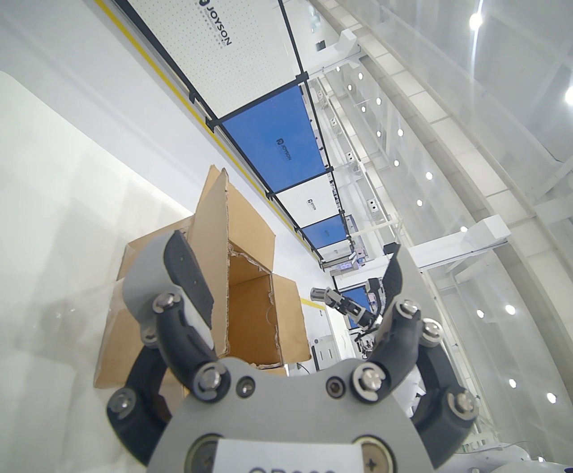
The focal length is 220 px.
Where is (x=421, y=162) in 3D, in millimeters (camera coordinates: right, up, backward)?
(3918, 2227, -6336)

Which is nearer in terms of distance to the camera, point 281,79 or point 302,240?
point 281,79

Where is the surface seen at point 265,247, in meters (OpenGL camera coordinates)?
(-0.070, -0.029, -0.585)

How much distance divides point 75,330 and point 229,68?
2354mm

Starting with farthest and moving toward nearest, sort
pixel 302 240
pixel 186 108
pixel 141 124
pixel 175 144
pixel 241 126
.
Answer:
pixel 302 240
pixel 241 126
pixel 186 108
pixel 175 144
pixel 141 124

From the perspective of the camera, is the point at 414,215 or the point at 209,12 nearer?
the point at 209,12

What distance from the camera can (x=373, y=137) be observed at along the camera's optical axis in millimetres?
7751

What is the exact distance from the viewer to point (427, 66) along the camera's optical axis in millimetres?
5440

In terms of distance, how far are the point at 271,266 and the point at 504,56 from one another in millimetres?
6138

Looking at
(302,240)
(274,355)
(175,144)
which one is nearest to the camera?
(274,355)

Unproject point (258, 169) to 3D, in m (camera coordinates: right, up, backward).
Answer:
(-0.463, 0.939, -2.997)

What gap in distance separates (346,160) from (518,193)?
184.61 inches

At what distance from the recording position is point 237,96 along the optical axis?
7.013ft

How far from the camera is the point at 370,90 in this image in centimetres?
729.7

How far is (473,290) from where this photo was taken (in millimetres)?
5739

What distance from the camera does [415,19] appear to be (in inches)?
199.22

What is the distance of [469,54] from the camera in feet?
13.792

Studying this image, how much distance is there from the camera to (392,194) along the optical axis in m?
7.274

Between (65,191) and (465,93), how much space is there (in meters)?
7.185

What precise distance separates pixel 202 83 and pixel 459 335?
7.886m

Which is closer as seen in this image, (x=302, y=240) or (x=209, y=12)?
(x=209, y=12)

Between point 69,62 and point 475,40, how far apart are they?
21.648ft

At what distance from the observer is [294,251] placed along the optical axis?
3.953 m
